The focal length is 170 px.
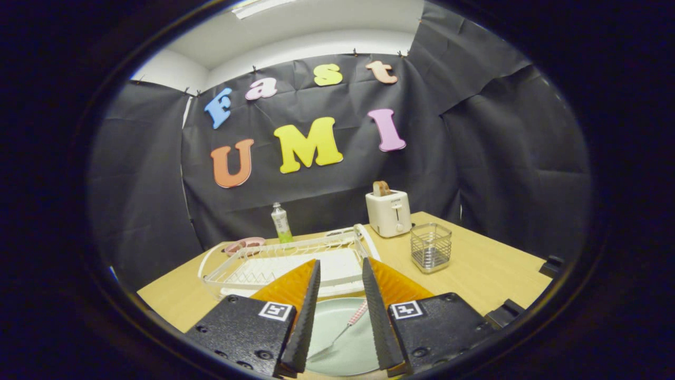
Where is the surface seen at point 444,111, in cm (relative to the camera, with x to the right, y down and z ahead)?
(65.2, -60.0, 80.9)

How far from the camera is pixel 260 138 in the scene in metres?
0.848

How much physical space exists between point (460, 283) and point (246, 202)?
102.0 cm

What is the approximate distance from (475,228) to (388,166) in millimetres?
717

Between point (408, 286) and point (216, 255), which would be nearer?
point (408, 286)

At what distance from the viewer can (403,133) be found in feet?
2.934

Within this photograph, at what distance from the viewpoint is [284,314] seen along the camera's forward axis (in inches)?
2.24

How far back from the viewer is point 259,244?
26.37 inches

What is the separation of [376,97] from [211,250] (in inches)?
54.95

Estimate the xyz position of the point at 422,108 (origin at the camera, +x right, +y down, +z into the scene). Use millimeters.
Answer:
(523, -638, 882)

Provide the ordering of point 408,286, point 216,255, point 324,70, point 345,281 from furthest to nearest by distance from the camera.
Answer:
point 324,70 > point 216,255 > point 345,281 > point 408,286

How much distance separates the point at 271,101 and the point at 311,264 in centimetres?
109.0

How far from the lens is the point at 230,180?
2.776 feet

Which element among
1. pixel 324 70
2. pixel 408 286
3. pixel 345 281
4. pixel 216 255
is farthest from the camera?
pixel 324 70

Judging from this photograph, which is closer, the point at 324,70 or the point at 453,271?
the point at 453,271

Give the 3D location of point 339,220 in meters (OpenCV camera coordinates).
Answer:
(-0.014, 0.166, 0.902)

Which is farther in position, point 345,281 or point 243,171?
point 243,171

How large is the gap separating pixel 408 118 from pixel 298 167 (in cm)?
73.5

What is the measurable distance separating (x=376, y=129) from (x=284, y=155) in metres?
0.539

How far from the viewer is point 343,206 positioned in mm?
899

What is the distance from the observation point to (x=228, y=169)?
84.3cm

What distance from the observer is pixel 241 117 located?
0.827 m

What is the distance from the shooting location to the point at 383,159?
0.898 metres
